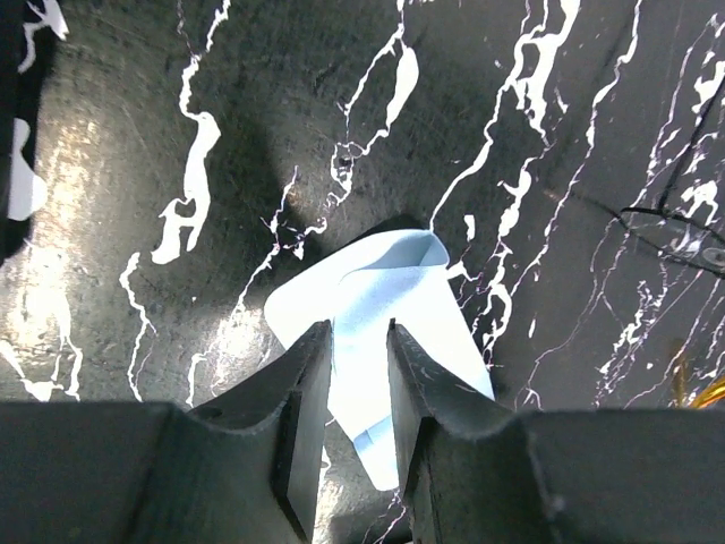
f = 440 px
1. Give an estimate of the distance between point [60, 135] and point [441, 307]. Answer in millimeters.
roughly 148 millimeters
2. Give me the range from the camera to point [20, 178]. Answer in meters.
roughly 0.129 meters
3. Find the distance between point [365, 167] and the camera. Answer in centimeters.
roughly 16.3 centimeters
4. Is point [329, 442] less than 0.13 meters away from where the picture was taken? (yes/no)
no
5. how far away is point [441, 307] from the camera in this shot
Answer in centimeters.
roughly 19.1 centimeters
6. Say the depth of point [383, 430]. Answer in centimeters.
roughly 20.5 centimeters
